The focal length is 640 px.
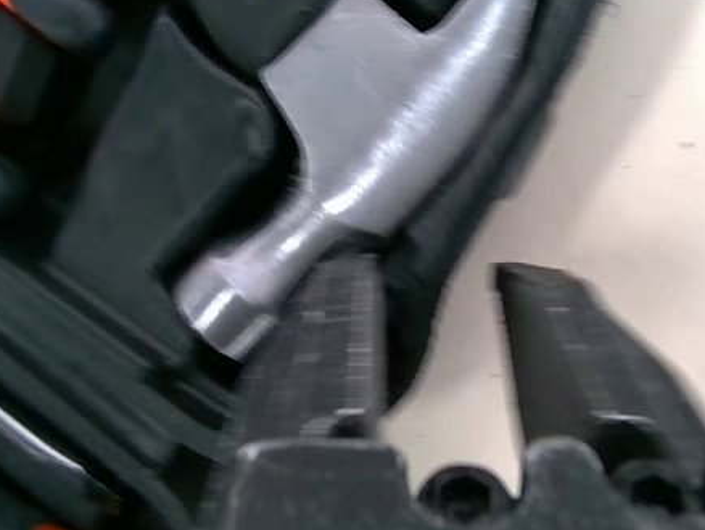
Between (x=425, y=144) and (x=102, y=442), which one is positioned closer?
(x=425, y=144)

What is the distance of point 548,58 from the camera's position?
96 millimetres

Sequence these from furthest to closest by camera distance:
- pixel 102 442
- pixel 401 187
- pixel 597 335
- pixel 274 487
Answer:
1. pixel 102 442
2. pixel 401 187
3. pixel 597 335
4. pixel 274 487

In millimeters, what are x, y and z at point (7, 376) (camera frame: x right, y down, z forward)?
(-67, 22, 129)

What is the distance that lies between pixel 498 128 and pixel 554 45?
0.01m

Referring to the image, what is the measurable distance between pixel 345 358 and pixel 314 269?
0.03m

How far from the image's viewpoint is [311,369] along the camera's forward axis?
74 mm

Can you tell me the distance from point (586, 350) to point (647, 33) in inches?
2.78

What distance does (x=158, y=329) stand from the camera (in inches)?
4.71

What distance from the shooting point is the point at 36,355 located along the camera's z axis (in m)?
0.13

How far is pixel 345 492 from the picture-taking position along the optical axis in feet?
0.18

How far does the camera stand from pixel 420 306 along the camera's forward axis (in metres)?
0.10

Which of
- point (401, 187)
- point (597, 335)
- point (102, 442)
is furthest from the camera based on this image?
point (102, 442)

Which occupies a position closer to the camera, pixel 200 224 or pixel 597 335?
pixel 597 335

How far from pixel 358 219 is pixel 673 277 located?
0.06 m

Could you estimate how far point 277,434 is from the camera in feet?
0.22

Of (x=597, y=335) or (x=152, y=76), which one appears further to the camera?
(x=152, y=76)

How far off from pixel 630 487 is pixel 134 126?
99 millimetres

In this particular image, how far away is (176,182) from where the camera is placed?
115mm

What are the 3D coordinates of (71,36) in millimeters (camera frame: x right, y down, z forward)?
(-49, -41, 115)

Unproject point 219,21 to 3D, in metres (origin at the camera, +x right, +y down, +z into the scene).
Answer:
(-0.022, -0.040, 0.106)

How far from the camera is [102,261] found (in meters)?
0.12

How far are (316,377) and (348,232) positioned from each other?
33 mm
